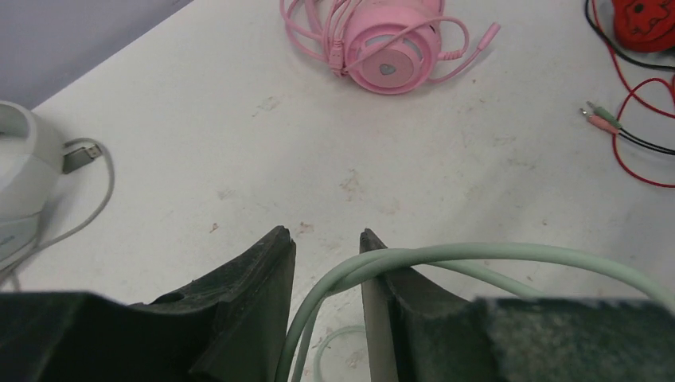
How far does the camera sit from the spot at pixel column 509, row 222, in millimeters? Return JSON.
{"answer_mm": 357}
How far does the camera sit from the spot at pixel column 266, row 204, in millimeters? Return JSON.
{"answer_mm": 371}
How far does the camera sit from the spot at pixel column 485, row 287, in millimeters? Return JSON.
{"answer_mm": 337}
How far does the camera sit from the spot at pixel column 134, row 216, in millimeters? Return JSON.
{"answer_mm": 370}
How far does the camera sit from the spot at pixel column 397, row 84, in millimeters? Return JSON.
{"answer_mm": 380}
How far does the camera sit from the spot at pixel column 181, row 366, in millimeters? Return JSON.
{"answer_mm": 54}
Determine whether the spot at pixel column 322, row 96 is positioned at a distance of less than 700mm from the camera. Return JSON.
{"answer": true}
